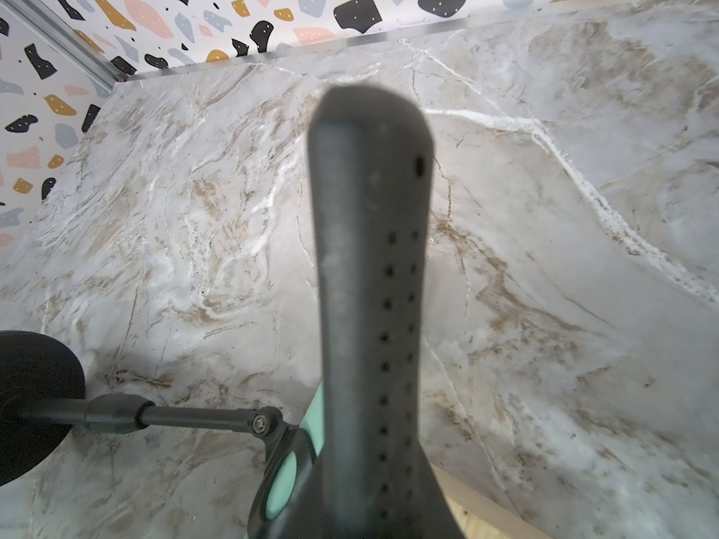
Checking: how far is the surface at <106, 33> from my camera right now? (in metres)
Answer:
0.515 m
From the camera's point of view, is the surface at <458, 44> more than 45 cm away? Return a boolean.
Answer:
False
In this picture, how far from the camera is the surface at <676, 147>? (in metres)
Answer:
0.180 m
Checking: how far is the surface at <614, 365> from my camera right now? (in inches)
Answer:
6.2 in
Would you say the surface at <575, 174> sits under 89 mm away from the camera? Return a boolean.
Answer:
False
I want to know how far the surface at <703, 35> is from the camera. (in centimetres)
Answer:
19.6 cm
